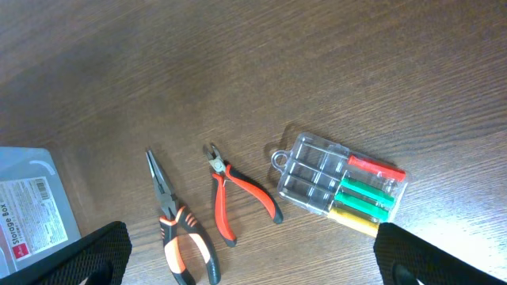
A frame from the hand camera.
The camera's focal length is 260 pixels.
<question>Which one, the white label at (30,218) or the pliers at (180,216), is not the leftmost of the two? Return JSON.</question>
<answer>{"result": "the pliers"}</answer>
<question>Tap the white label at (30,218) on its side farthest from the pliers at (180,216). Does it scoot left or right as the camera sees it? Return JSON.</question>
<answer>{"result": "right"}</answer>
